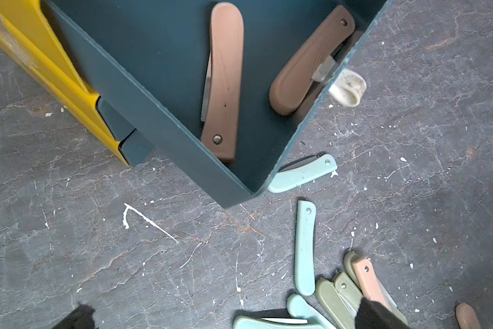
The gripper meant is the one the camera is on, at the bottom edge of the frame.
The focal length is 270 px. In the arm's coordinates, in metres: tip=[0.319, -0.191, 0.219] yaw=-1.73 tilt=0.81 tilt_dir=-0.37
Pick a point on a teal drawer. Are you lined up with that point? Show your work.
Teal drawer: at (159, 121)
Spot straight below the gripper: (188, 284)
Error right in the image: about -0.028 m
Error up in the image: about 0.072 m
Image right, in the arm's axes = (cos(yaw), sin(yaw)) = (cos(-1.73), sin(-1.73)) = (-0.159, -0.987)
Image up, in the arm's axes = (-sin(yaw), cos(yaw)) = (0.987, -0.159)
Move = error right * image right + error up * image up = -0.028 * (-0.159, -0.987) + 0.072 * (0.987, -0.159) = (0.076, 0.016) m
New position = tip + move = (0.319, -0.191) + (0.076, 0.016) = (0.395, -0.175) m
Distance to move = sqrt(0.076^2 + 0.016^2) = 0.078 m
Lined up (within 0.02 m)? 0.078 >= 0.02, so no
